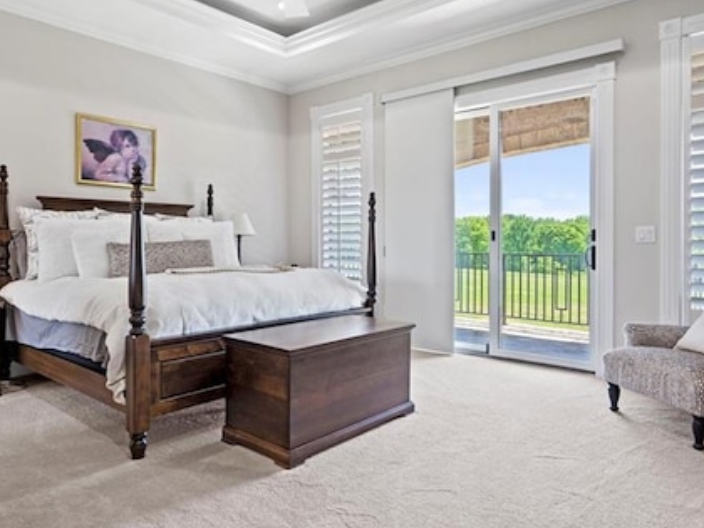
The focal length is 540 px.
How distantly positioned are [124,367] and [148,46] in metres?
3.39

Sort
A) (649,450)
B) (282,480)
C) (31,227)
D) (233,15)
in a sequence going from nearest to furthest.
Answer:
(282,480)
(649,450)
(31,227)
(233,15)

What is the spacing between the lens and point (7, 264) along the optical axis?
12.9 feet

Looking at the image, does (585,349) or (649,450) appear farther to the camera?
(585,349)

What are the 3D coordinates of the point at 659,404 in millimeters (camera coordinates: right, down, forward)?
(1904, 870, 3527)

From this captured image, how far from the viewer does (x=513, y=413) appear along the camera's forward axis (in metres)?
3.39

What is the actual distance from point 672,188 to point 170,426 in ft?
11.8

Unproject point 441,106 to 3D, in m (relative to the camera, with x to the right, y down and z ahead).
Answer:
(0.81, -1.44, 4.91)

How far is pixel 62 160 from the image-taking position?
14.0 ft

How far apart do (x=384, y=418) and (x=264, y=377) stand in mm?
836

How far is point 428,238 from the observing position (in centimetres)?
505

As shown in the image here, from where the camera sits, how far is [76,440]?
9.17ft

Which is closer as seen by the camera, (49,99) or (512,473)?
(512,473)

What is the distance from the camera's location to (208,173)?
538 cm

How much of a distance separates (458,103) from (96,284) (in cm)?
342

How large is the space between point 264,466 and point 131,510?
62 centimetres

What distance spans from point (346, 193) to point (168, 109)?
1966mm

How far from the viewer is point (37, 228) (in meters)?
3.74

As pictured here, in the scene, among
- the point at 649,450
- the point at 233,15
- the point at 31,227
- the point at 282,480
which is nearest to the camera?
the point at 282,480

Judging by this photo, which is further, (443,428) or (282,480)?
(443,428)

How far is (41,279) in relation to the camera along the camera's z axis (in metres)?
3.64

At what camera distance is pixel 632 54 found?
12.9 feet

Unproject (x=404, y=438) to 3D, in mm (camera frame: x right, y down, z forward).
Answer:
(272, 919, 2919)
